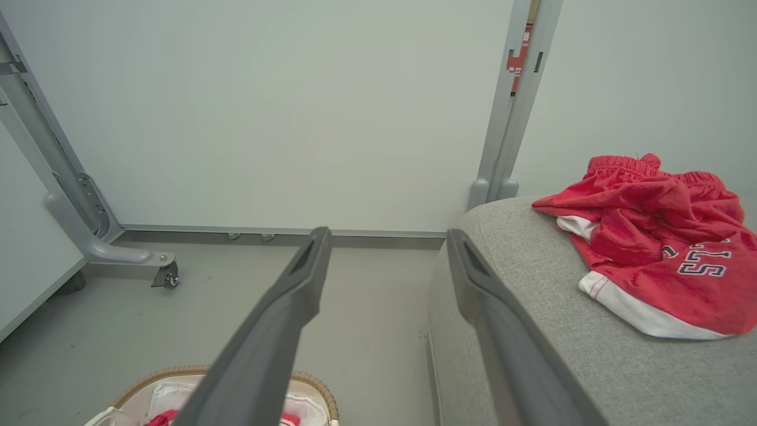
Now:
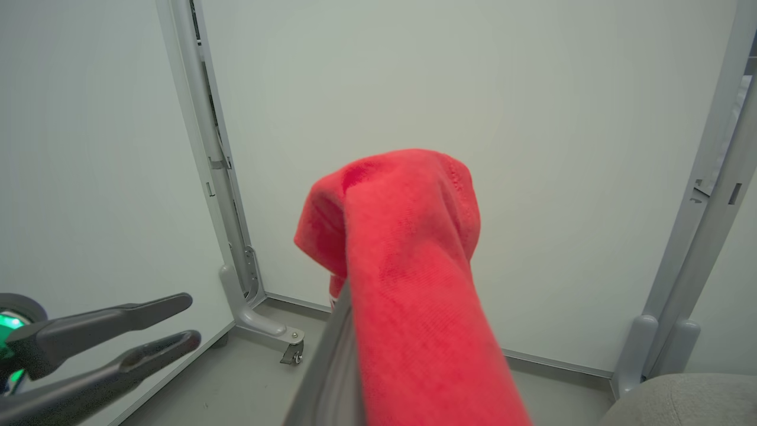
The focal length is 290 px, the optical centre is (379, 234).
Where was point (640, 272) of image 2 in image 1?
[472, 141]
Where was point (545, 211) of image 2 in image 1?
[392, 88]
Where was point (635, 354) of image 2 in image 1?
hidden
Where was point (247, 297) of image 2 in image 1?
[98, 234]
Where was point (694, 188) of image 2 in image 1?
[509, 58]
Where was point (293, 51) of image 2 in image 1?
out of view
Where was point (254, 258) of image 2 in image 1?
[92, 185]
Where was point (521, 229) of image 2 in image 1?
[373, 110]
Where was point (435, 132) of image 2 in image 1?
[272, 0]
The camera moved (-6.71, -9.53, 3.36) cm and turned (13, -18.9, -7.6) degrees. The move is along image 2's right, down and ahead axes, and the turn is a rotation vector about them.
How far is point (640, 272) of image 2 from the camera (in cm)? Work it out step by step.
Match in image 1: (472, 141)
Lens distortion: too large to triangulate
Depth ≈ 51.9 cm
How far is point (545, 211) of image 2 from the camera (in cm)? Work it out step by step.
Match in image 1: (392, 88)
Lens distortion: small
With the camera's turn undone = (392, 88) rotated by (-13, 18.9, 7.6) degrees = (503, 165)
Parallax in y = 165 - 211 = -46 px
Pixels from centre = 165 - 234 = -69 px
Depth = (focal length × move down - pixels from centre × move ahead) / parallax = (290 × (-9.53) - (-69) × 3.36) / (-46) = (-2763.7 - (-231.84)) / (-46) = -2531.86 / (-46) = 55.0 cm
